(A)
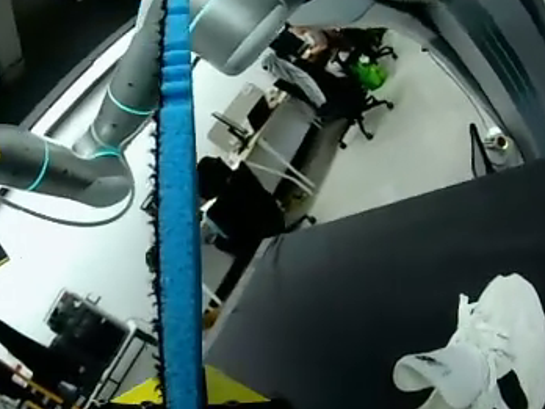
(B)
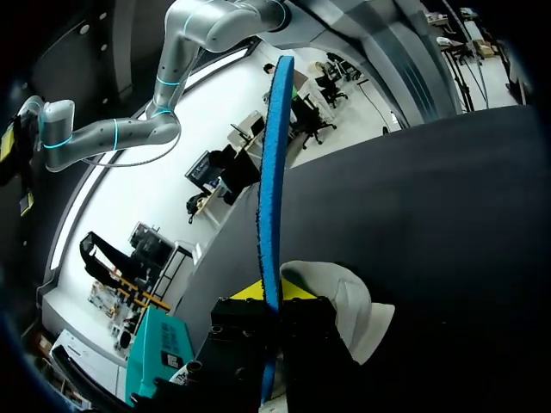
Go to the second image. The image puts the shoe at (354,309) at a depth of 0.1 m.
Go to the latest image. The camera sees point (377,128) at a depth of 1.7 m.
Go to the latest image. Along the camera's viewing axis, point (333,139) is 2.4 m out.
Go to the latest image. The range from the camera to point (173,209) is 2.6 m.
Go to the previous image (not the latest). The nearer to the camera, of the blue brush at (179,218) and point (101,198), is the blue brush at (179,218).
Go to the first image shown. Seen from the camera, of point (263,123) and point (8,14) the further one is point (263,123).
